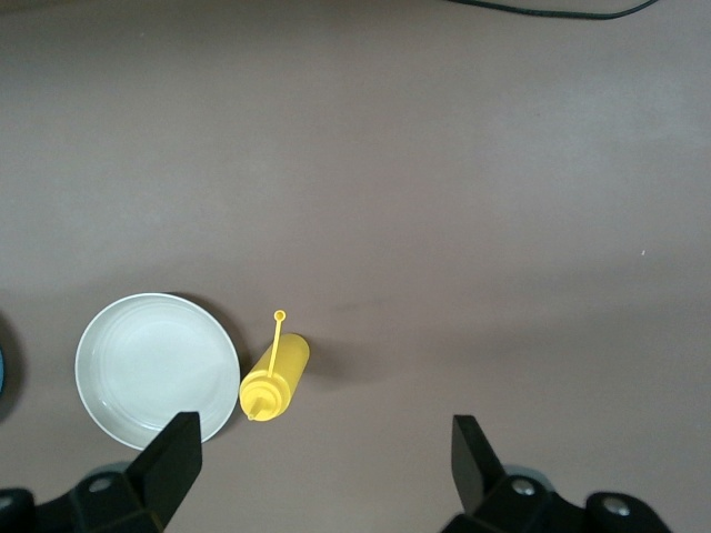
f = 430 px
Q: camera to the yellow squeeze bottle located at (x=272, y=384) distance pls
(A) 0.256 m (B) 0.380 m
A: B
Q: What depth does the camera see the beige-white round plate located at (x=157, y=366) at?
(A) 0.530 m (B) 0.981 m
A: A
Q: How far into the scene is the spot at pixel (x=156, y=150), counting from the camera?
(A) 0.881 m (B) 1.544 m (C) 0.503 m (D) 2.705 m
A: C
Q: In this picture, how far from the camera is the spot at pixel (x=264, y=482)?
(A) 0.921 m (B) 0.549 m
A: B
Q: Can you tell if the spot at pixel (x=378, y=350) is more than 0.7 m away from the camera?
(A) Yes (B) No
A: B
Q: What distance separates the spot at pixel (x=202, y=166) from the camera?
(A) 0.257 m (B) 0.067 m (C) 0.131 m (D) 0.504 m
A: D
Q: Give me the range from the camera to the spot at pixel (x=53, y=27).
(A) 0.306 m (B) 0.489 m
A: B
